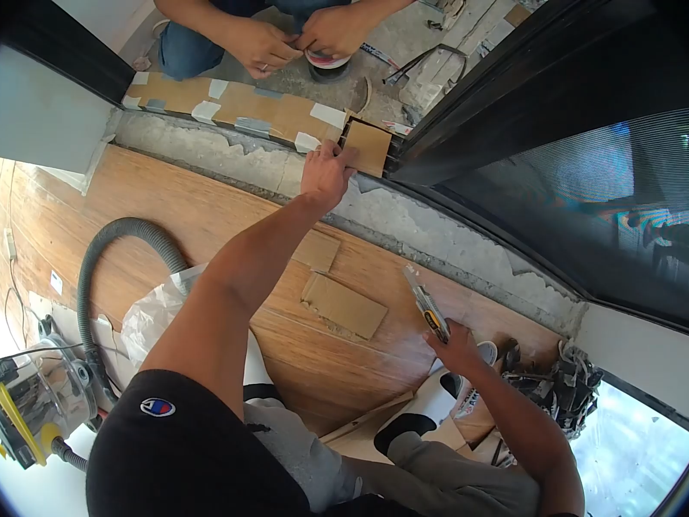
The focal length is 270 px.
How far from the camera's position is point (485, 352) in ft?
1.71

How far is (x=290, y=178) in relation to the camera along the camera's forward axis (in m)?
0.53

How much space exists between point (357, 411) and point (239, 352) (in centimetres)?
45.5

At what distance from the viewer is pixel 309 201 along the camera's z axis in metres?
0.40

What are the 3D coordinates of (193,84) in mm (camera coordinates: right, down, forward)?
(-342, -401, 433)

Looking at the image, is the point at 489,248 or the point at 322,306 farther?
the point at 489,248

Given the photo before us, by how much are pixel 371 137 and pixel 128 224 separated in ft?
1.78

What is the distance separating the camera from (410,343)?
54.6 cm

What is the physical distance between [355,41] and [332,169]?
0.23 m

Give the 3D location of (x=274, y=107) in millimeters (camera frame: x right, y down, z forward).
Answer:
(-142, -309, 464)

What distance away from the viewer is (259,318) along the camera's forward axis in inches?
19.84

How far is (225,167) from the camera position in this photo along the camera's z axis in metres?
0.51

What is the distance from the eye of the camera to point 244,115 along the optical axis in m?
0.46

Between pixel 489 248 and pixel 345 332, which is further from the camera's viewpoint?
pixel 489 248

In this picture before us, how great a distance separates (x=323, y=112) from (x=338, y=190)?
0.610 ft

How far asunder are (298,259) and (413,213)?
0.868 ft

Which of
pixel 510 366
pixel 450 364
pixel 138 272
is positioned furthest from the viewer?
pixel 510 366

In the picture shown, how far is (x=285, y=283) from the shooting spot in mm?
502

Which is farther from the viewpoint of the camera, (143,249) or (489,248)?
(489,248)

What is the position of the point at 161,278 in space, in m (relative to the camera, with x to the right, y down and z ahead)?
(-0.415, 0.043, 0.494)

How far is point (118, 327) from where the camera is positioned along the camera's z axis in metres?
0.46

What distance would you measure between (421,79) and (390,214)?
1.186 ft

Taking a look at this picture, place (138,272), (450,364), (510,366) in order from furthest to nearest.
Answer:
1. (510,366)
2. (138,272)
3. (450,364)
